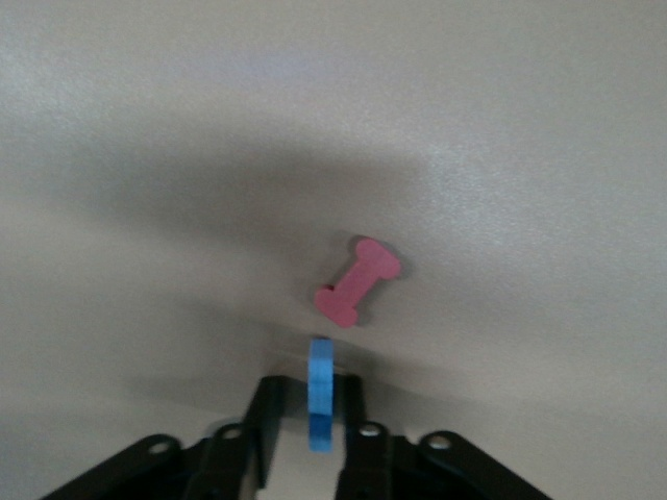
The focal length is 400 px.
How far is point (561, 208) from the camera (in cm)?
13.9
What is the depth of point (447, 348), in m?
0.150
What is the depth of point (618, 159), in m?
0.136
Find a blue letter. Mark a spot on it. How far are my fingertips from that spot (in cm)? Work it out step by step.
Where the fingertips would meet: pixel (309, 398), depth ≈ 16.4 cm
Blue letter: pixel (320, 394), depth ≈ 13.3 cm
Ahead = object depth - fingertip depth = 13.3 - 16.4 = -3.1 cm
Right of the fingertips ≈ 0.6 cm
Down from the fingertips ≈ -1.3 cm
Straight-line distance = sqrt(ahead^2 + right^2 + down^2) = sqrt((-3.1)^2 + 0.6^2 + (-1.3)^2) = 3.4 cm
